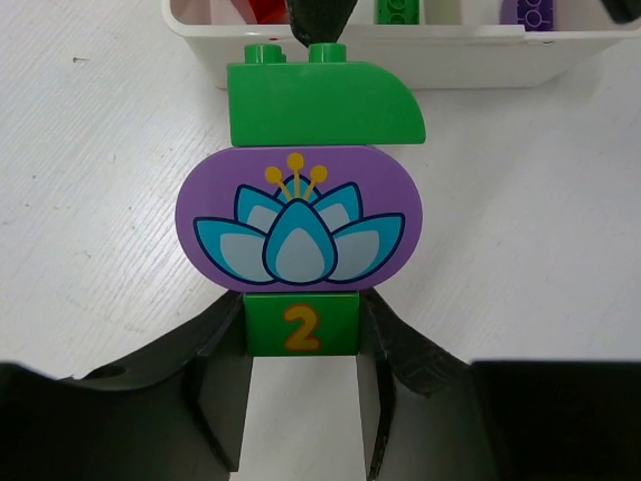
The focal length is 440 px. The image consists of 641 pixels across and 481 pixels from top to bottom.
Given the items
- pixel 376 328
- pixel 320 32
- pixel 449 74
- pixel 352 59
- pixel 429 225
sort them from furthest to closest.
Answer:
pixel 429 225 > pixel 449 74 > pixel 352 59 > pixel 320 32 > pixel 376 328

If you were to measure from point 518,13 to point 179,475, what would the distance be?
38.1 centimetres

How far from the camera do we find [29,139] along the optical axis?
30.5 centimetres

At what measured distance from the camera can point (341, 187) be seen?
10.8 centimetres

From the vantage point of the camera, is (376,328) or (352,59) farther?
(352,59)

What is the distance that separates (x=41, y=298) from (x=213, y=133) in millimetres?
164

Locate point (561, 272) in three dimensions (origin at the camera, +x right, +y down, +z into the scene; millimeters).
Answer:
(187, 25, 338)

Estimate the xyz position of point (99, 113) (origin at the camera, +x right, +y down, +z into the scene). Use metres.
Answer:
(-0.158, -0.090, 0.311)

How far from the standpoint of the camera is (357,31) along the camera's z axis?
23.8 centimetres

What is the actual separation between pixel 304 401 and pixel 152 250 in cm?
15.1

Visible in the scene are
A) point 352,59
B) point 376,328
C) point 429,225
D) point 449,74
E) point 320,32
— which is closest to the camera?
point 376,328

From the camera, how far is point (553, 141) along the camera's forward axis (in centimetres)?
34.5

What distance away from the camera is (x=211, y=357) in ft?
0.29

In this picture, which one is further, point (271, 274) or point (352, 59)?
point (352, 59)

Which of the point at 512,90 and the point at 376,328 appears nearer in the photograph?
the point at 376,328

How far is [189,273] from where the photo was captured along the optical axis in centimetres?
31.0

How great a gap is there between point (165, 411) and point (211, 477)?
3.5 cm

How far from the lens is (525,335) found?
0.33m

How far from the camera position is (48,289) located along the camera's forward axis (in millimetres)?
299

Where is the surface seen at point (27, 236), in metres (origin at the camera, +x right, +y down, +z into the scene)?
(-0.202, -0.003, 0.300)

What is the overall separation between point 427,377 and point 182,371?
0.04 metres

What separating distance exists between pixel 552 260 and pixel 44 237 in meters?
0.37

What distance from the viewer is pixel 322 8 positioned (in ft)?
0.39
